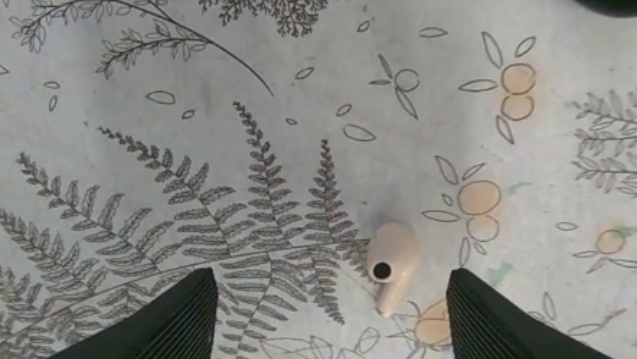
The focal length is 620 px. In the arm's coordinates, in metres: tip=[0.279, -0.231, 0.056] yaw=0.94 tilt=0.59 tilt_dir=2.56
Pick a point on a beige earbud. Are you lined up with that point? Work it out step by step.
Beige earbud: pixel (394, 253)
Spot straight below the gripper: (342, 218)
Error right in the image ≈ 0.015 m
Error up in the image ≈ -0.007 m
Image right, in the arm's axes = (cos(yaw), sin(yaw)) = (cos(0.94), sin(0.94)) = (0.590, 0.808)
Image up, in the arm's axes = (-sin(yaw), cos(yaw)) = (-0.808, 0.590)
Move = error right × image right + error up × image up = 0.015 × (0.590, 0.808) + (-0.007) × (-0.808, 0.590) = (0.015, 0.008) m
Target = tip + move = (0.279, -0.231) + (0.015, 0.008) = (0.294, -0.223) m
Distance to move = √(0.015² + 0.008²) = 0.017 m
Lined up (within 0.02 m)? 0.017 < 0.02, so yes
